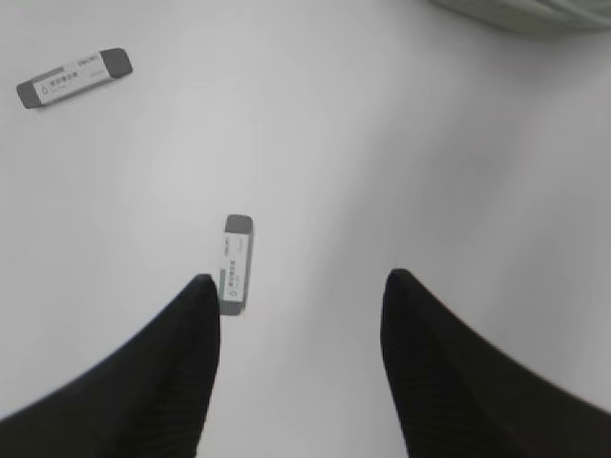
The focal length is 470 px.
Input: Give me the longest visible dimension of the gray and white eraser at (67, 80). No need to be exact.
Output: approximately 65 millimetres
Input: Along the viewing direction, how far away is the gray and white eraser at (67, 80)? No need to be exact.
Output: approximately 267 millimetres
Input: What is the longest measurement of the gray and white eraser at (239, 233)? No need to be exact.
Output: approximately 65 millimetres
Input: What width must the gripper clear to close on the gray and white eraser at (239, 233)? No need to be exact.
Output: approximately 18 millimetres
